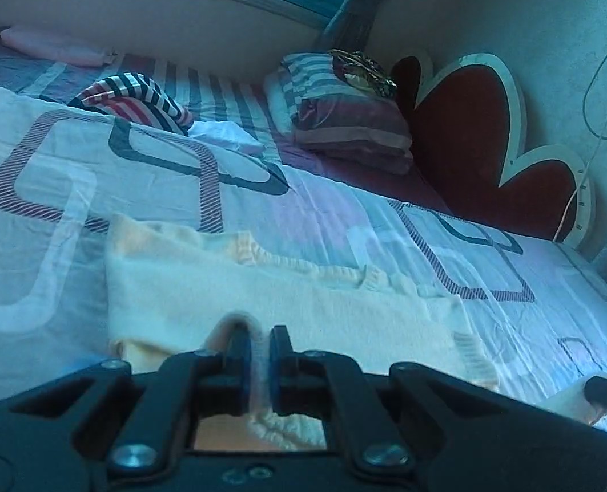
camera-to-point at (53, 429) distance:
59mm.
the point at (435, 284) distance to camera:
549mm.
the point at (23, 11) or the point at (188, 236) farther away:
The point at (23, 11).
the point at (587, 408) vs the point at (205, 55) farther:
The point at (205, 55).
the point at (413, 376) z distance from camera:
94mm.
